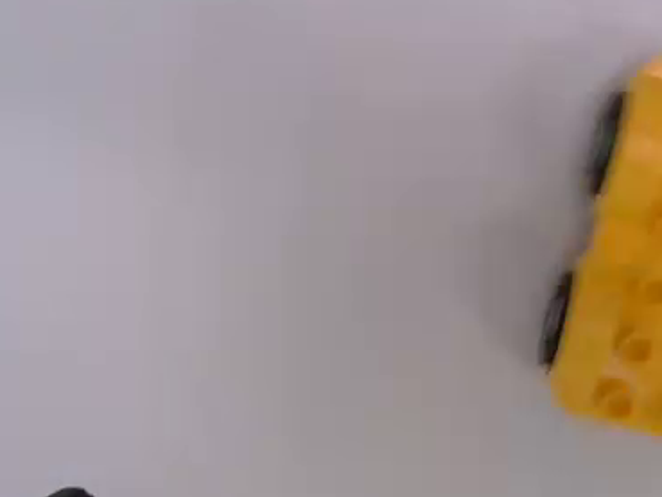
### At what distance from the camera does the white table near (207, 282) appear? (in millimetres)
roughly 221 millimetres

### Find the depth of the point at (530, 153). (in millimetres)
roughly 184 millimetres

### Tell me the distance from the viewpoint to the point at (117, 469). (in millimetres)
roughly 246 millimetres

